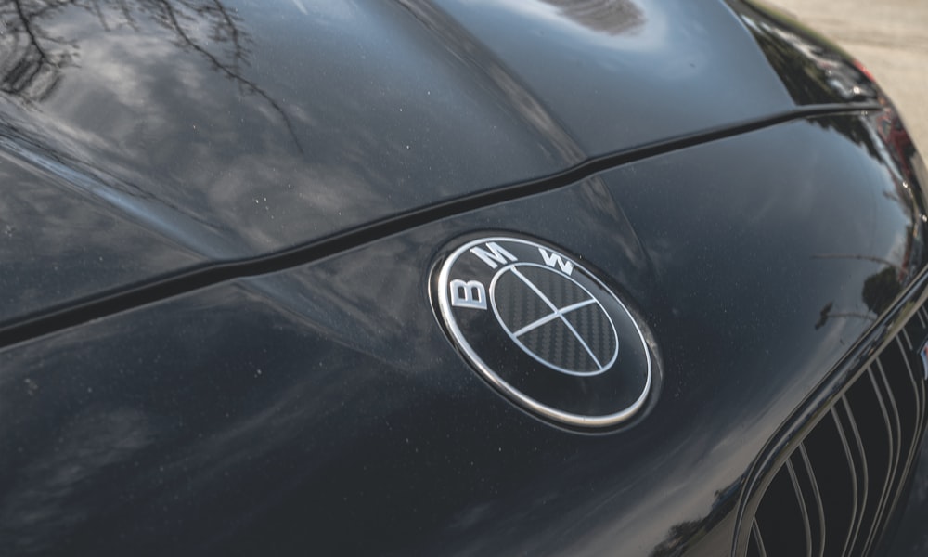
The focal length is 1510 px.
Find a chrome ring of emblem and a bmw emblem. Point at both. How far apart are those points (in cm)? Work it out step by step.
Chrome ring of emblem: pixel (510, 388), depth ≈ 47.1 cm
Bmw emblem: pixel (543, 330), depth ≈ 49.1 cm
Difference across the image ≈ 2.1 cm
Depth difference = 49.1 − 47.1 = 2.0 cm
Straight-line distance = √(difference across the image² + depth difference²) = √(2.1² + 2.0²) = 2.9 cm
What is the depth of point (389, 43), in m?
0.609
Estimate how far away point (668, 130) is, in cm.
61.7
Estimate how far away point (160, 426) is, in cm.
42.4
